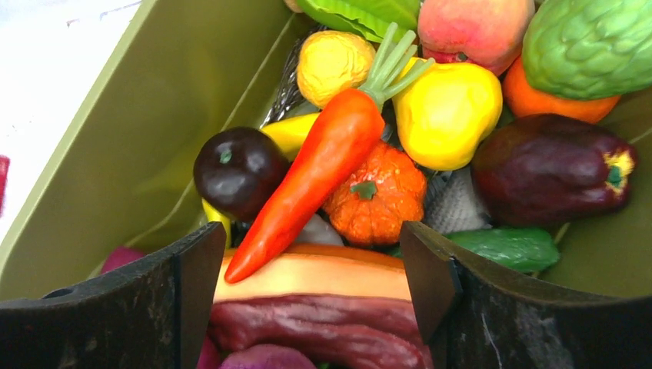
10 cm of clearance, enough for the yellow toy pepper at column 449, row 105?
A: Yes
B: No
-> A: Yes
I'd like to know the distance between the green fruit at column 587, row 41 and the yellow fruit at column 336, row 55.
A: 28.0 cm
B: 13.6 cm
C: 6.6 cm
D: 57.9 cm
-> B: 13.6 cm
